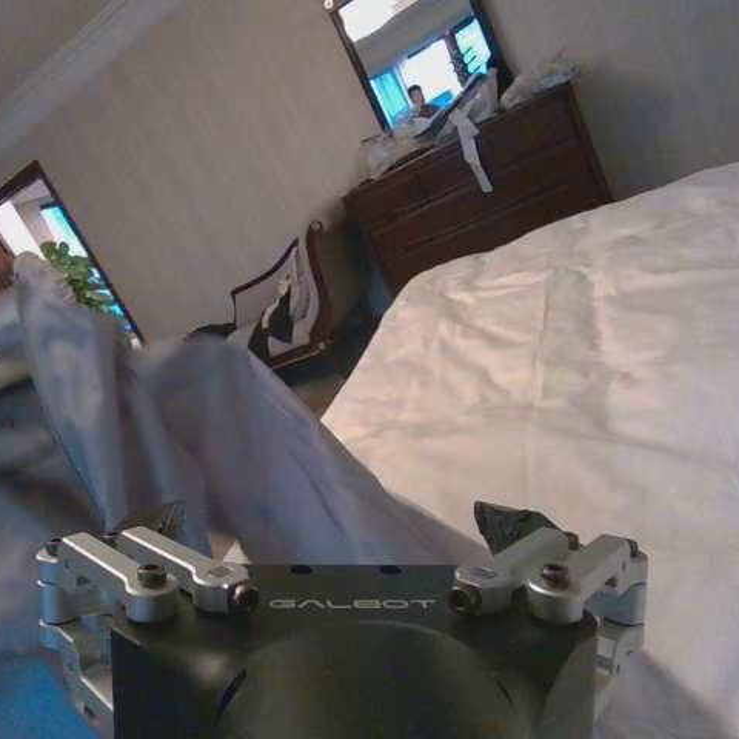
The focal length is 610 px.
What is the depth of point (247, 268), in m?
4.145
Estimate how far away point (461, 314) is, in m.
1.243
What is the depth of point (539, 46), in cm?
297.8
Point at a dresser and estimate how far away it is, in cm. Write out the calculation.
Position in the image: (421, 216)
Edges: (363, 239), (588, 142)
Size in pixels = sqrt((588 - 363)**2 + (239 - 142)**2) = 245 px
True size ~ 114.5 cm
Depth = focal length * true size / size in pixels = 610 * 114.5 / 245 = 285.1 cm
